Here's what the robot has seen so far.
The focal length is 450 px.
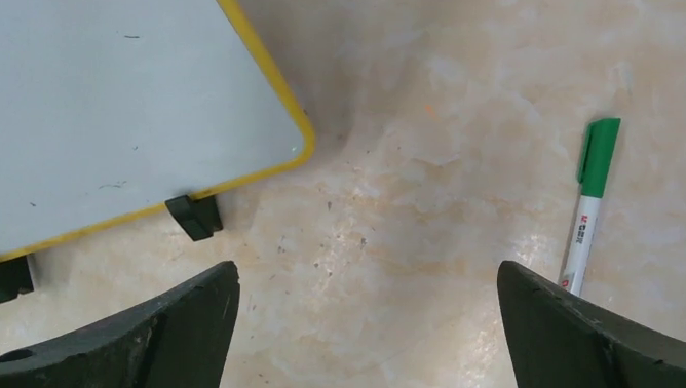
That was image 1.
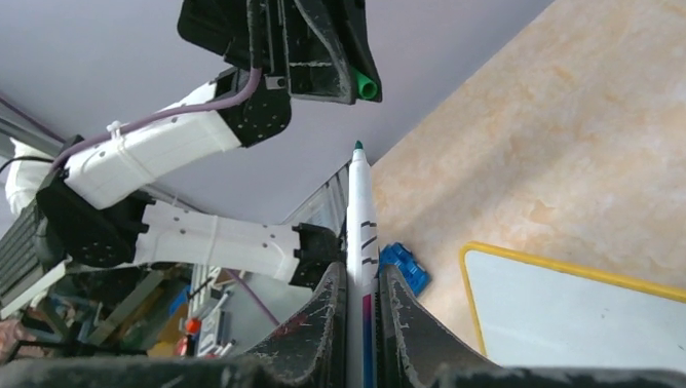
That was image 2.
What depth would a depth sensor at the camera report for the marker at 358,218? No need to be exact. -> About 144 mm
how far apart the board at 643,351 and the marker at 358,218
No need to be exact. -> About 227 mm
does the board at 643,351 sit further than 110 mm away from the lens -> Yep
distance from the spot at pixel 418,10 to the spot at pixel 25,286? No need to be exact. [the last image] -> About 869 mm
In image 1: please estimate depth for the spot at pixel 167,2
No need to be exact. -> About 176 mm
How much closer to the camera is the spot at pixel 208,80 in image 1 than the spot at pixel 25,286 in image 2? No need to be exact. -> 660 mm
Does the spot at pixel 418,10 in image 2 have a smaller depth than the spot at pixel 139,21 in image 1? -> Nope
